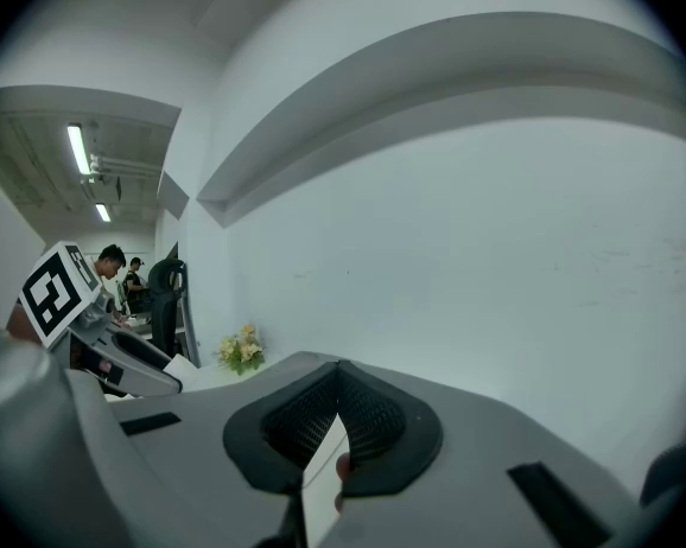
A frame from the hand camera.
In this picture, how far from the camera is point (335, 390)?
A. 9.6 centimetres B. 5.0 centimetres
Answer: A. 9.6 centimetres
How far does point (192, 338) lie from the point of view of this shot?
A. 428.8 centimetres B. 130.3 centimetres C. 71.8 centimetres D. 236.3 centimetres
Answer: C. 71.8 centimetres
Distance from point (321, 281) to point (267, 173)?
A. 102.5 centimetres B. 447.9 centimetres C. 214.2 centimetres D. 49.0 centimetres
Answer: D. 49.0 centimetres
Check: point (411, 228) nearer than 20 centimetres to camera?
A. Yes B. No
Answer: B. No
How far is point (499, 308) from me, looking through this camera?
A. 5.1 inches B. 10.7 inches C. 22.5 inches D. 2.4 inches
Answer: B. 10.7 inches
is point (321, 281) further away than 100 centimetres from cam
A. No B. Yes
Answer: A. No
